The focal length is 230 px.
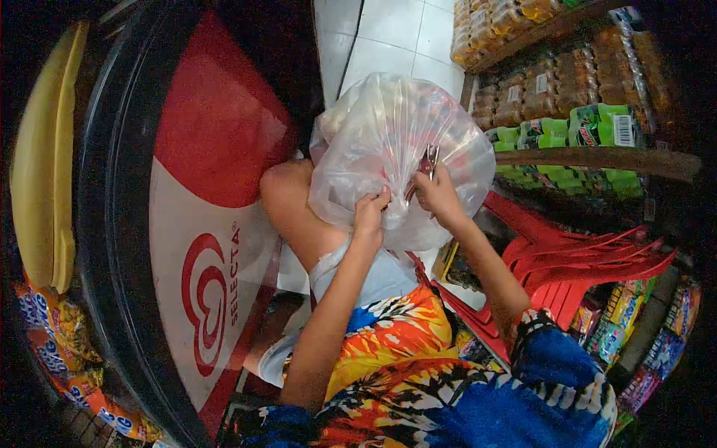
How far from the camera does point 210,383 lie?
0.814ft

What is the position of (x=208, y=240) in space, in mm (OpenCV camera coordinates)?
(-192, 17, 250)

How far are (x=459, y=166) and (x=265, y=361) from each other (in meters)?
0.626

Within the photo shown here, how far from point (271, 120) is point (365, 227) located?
0.322 metres

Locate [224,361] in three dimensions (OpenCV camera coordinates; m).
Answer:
(-0.254, 0.256, 0.327)

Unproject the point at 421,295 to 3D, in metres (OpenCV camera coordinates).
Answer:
(0.112, 0.120, 0.383)

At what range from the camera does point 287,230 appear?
414 millimetres

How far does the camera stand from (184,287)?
19.9 centimetres

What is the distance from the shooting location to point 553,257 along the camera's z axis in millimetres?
484

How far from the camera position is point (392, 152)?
16.08 inches

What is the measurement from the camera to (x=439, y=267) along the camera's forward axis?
3.144 feet

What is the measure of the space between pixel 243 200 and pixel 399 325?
0.384 meters

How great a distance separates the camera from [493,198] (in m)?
0.806

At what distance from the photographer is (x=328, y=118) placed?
48.3 centimetres

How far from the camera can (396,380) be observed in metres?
0.203
